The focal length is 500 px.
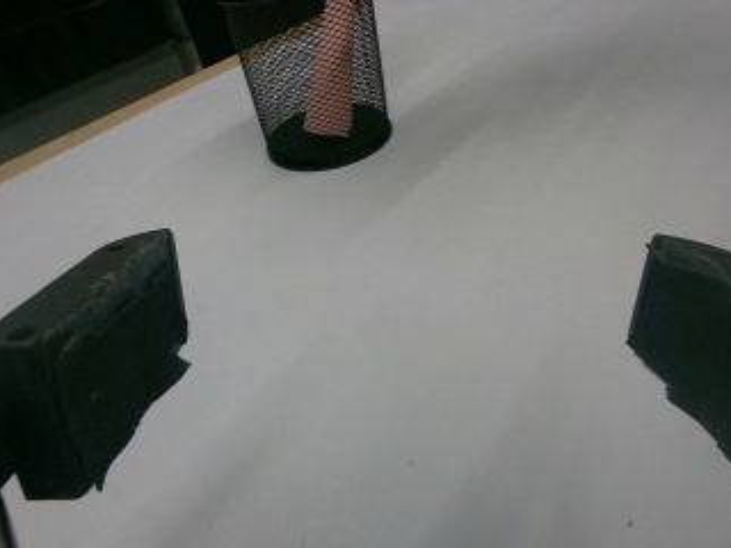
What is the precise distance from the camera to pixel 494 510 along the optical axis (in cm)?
13.7

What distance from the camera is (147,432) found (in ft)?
0.582

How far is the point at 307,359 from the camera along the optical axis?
191 millimetres

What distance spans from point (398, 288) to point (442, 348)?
1.50 inches

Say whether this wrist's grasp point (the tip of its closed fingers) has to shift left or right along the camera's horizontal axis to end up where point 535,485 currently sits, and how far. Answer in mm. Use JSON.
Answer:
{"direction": "right", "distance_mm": 37}

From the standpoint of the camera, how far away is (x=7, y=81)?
143.1 cm

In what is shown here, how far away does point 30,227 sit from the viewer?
0.311 meters

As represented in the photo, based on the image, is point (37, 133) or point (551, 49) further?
point (37, 133)

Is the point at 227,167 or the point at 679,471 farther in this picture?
the point at 227,167

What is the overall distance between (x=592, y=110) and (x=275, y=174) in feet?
0.661

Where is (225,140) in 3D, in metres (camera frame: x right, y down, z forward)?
(-0.103, -0.098, 0.363)

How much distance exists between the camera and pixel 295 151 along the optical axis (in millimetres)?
303

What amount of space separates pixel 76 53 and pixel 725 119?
1.784 meters

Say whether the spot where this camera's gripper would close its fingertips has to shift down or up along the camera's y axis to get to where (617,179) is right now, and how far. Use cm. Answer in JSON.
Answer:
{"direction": "up", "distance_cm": 5.0}

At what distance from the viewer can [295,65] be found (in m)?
0.268

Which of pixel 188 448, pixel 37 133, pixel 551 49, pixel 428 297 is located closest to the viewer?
pixel 188 448

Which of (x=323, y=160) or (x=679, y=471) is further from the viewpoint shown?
(x=323, y=160)

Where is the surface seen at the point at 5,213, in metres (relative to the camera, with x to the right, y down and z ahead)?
(-0.240, -0.040, 0.331)

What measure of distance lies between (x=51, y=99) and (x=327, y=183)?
1.619 metres

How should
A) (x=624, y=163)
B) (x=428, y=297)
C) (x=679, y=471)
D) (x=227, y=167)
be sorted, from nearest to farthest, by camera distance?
(x=679, y=471) < (x=428, y=297) < (x=624, y=163) < (x=227, y=167)

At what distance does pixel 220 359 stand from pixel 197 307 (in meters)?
0.038

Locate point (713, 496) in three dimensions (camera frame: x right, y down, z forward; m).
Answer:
(0.093, 0.059, 0.130)

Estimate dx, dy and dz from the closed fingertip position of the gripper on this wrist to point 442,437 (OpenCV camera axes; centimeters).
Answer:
(1.3, 5.0, 4.6)

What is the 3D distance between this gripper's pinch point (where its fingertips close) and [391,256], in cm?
11.8

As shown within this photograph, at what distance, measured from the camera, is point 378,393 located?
17.4 cm

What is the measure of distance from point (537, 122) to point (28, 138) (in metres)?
1.663

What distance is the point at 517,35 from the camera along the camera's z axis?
16.93 inches
